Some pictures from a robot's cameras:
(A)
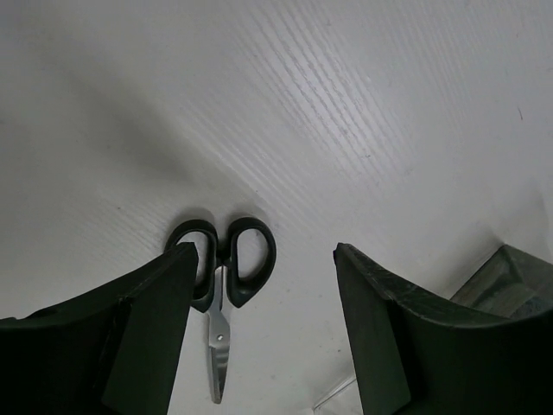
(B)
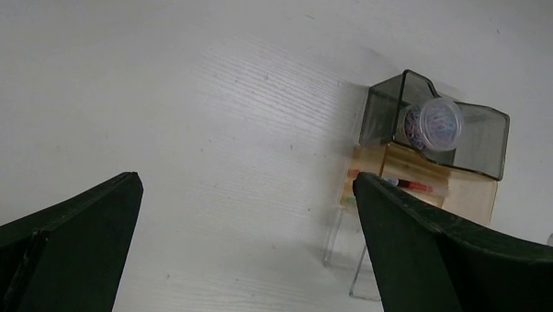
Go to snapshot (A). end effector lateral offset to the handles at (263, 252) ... left by 0.003 m
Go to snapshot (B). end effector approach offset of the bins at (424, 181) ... 0.161 m
